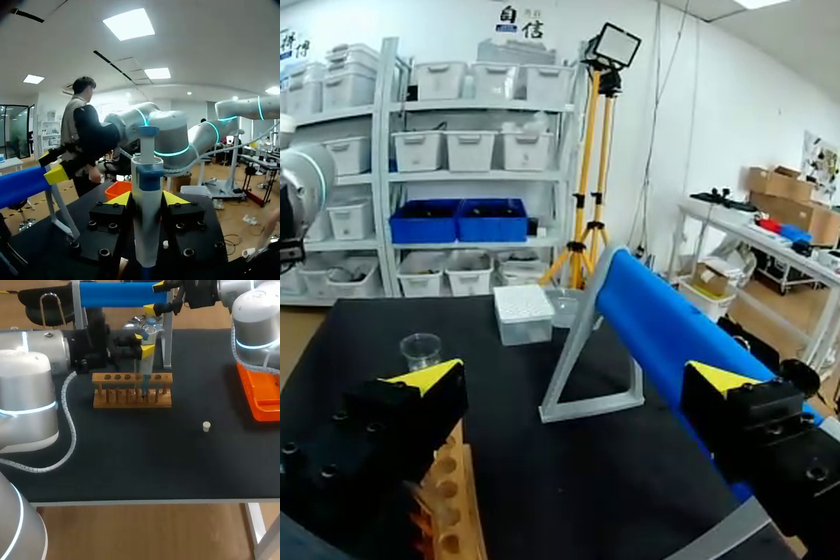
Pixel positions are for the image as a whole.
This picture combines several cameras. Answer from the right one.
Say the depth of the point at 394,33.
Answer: Estimated at 147.7 cm.
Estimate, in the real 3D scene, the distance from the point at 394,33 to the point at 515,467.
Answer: Around 263.4 cm, point to point.
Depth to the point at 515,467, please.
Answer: About 34.3 cm.
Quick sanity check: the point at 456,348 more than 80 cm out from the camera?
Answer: no
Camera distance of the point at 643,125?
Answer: That's 225.3 cm.
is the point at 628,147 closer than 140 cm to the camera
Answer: no
